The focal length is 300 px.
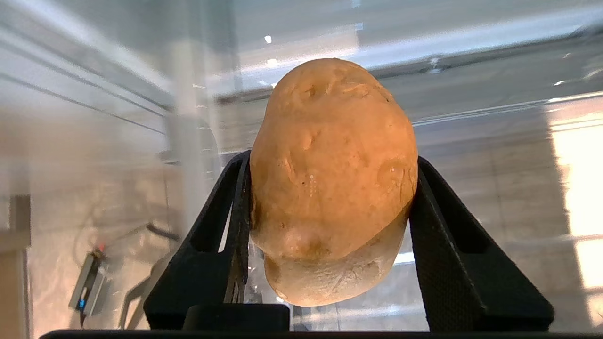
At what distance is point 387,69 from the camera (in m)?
0.344

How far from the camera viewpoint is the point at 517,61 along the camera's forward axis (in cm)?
33.6

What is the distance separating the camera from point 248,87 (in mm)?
349

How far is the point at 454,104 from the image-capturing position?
0.342 meters

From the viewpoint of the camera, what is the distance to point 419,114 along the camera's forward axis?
0.345m

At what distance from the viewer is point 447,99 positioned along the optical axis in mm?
343

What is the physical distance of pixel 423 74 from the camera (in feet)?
1.141

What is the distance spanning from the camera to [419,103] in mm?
345

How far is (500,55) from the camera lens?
1.108 ft
